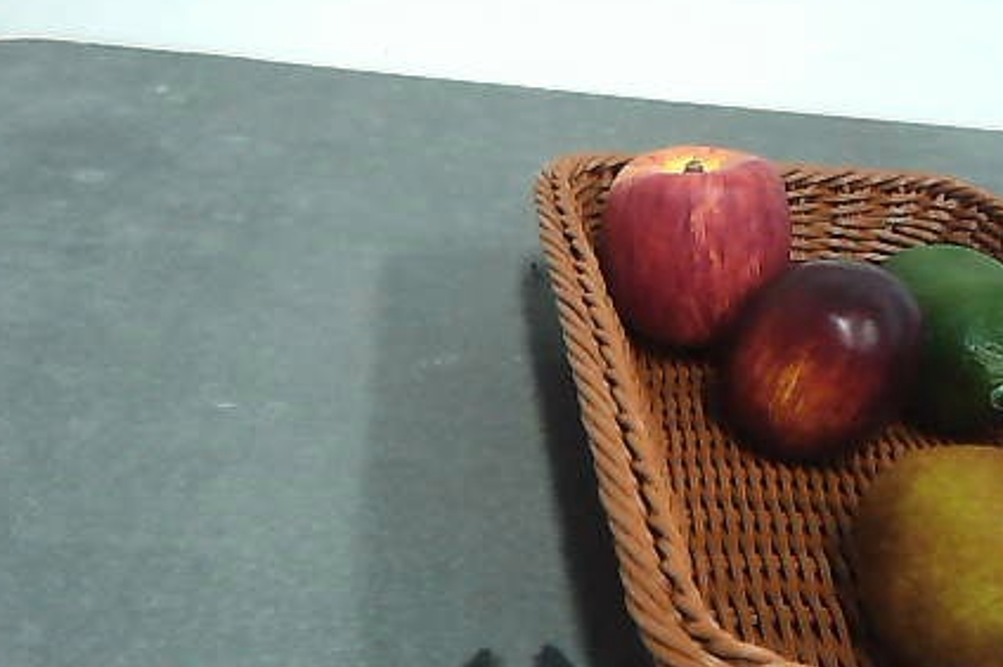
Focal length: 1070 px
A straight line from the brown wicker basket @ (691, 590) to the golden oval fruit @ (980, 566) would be 8 cm long.
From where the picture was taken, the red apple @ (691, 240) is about 36 cm away.
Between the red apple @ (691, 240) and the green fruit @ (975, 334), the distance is 10 cm.
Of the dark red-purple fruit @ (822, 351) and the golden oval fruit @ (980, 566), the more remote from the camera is the dark red-purple fruit.
